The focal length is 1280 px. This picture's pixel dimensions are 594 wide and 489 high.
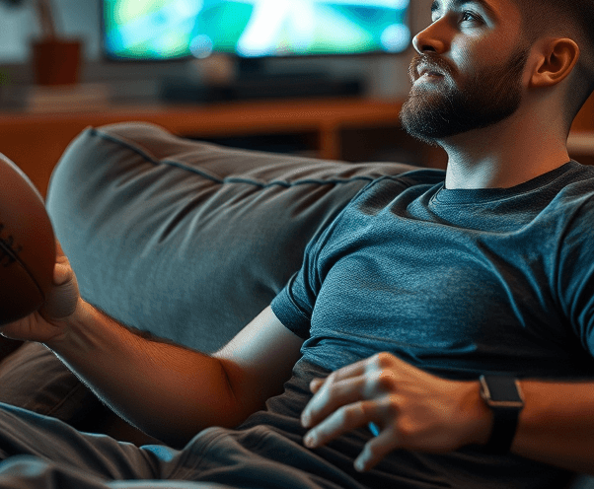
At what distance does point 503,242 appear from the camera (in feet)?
4.52

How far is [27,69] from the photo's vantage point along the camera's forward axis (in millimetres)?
4554

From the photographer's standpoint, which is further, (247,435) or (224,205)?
(224,205)

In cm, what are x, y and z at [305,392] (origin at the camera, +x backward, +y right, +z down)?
(-146, 1, 17)

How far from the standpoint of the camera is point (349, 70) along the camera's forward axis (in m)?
4.85

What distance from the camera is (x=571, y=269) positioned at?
1303 millimetres

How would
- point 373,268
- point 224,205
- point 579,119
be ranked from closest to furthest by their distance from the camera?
point 373,268
point 224,205
point 579,119

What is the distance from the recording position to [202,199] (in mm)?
1926

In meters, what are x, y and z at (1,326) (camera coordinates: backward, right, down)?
(-1.48, -0.34, 0.09)

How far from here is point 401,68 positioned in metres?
4.58

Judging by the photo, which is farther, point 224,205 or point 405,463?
point 224,205

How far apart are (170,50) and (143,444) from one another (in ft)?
8.33

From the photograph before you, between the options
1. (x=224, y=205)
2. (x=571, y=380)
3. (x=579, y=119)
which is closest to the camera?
(x=571, y=380)

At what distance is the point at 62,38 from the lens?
425 centimetres

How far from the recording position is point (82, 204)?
207 cm

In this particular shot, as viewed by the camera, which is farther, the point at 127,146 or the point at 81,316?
the point at 127,146

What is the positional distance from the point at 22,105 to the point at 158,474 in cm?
305

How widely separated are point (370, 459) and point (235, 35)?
126 inches

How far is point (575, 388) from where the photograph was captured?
45.6 inches

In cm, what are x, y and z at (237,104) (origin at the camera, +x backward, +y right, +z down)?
(-422, -20, -46)

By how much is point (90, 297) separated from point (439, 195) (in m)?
0.67

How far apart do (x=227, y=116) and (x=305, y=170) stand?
2.17m

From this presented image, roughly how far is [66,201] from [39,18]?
241cm
